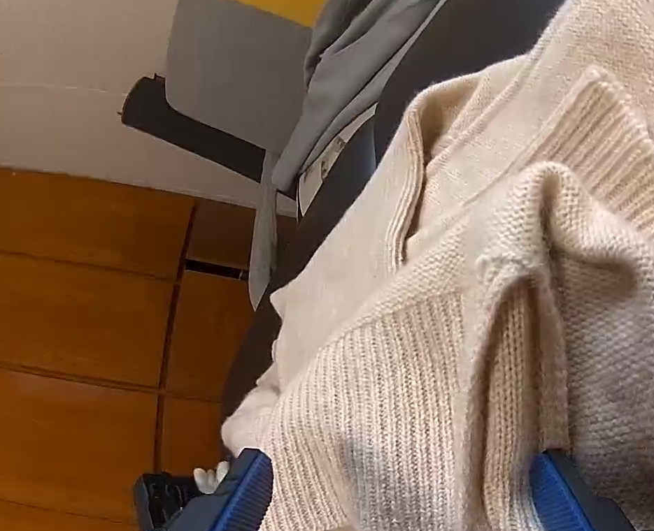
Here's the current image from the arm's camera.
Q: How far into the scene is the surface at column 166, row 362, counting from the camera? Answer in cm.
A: 126.4
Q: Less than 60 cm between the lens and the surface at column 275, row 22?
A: No
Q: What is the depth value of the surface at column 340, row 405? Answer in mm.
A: 134
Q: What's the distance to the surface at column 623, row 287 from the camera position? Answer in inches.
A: 3.3
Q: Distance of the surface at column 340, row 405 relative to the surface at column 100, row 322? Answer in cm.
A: 134.5
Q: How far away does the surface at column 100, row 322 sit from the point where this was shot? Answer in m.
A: 1.250
